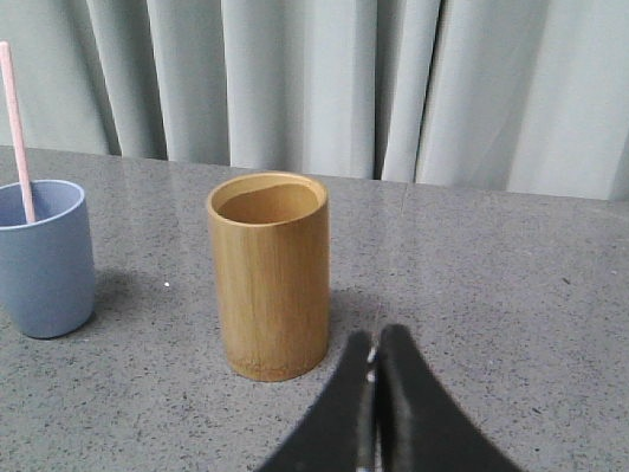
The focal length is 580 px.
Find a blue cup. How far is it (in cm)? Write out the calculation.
Position in the image: (45, 256)
Edge pixels: (47, 180), (47, 337)
Span in pixels = 337 - 180 = 157 px
Real span: about 12.0 cm
Depth = focal length * real span / span in pixels = 580 * 12.0 / 157 = 44.3 cm
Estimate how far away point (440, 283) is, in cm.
53.3
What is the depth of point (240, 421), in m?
0.381
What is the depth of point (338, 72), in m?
0.683
